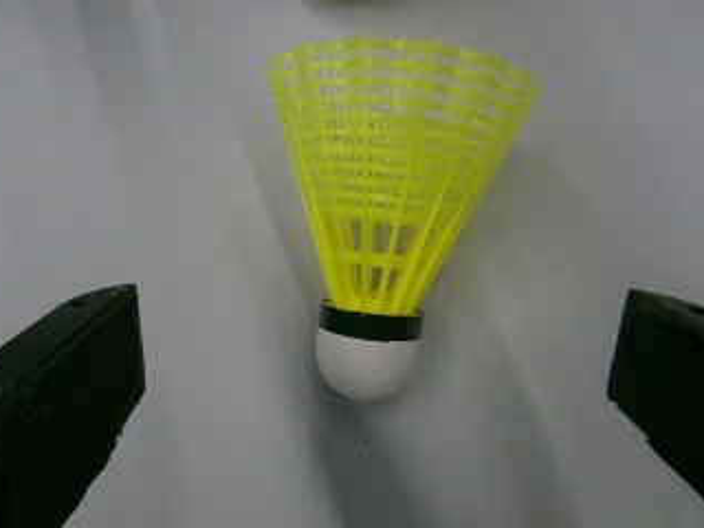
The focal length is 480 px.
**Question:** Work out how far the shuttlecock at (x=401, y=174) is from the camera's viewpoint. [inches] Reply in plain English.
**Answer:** 4.1 inches.

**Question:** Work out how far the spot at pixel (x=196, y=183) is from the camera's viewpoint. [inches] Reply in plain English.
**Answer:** 6.1 inches.

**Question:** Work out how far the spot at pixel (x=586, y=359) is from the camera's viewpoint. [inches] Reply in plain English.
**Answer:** 5.2 inches.

